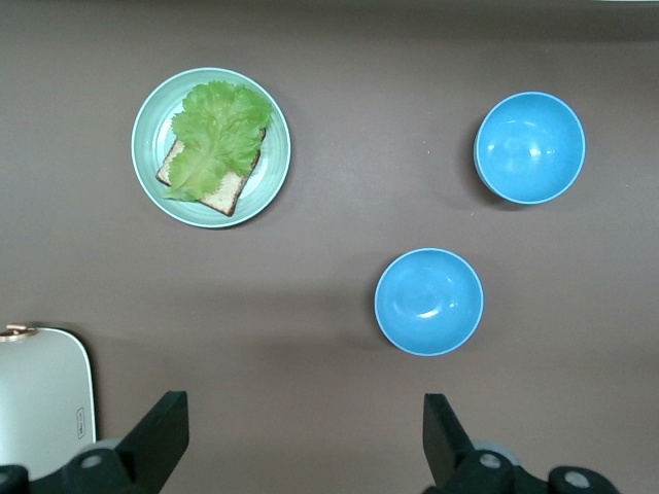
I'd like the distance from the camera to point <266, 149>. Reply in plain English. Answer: The camera sees point <266, 149> at a depth of 521 mm.
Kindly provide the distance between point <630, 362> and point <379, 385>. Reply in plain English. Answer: The distance separating point <630, 362> and point <379, 385> is roughly 351 mm.
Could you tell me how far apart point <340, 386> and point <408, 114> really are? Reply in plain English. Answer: The distance of point <340, 386> from point <408, 114> is about 378 mm.
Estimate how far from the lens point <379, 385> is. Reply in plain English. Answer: Measured from the camera, point <379, 385> is 549 mm away.
